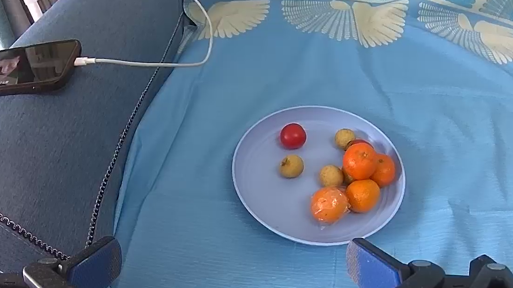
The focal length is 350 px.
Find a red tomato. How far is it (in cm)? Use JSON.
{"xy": [292, 134], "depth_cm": 41.0}
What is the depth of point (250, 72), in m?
0.529
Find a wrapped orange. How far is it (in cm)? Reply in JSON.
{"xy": [329, 204], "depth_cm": 33.0}
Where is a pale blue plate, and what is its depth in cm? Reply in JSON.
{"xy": [259, 181], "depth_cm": 38.9}
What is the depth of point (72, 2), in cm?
43.4
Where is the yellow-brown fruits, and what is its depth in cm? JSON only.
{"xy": [292, 166], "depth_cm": 38.0}
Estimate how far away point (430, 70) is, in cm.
49.8
